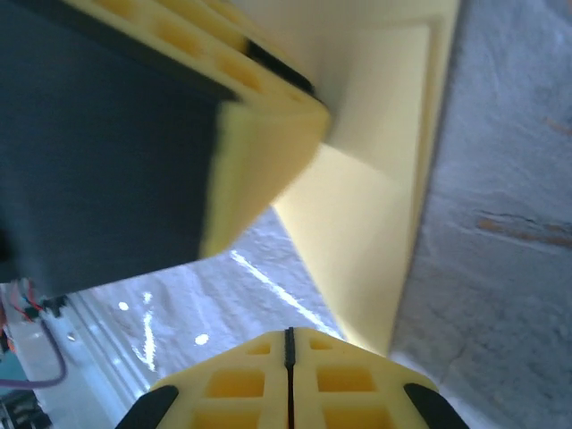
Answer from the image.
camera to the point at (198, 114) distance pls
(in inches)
2.0
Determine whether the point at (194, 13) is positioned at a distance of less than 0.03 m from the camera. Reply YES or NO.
NO
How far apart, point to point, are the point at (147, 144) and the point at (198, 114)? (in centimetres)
0.9
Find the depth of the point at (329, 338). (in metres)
0.083
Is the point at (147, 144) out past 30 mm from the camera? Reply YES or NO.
YES
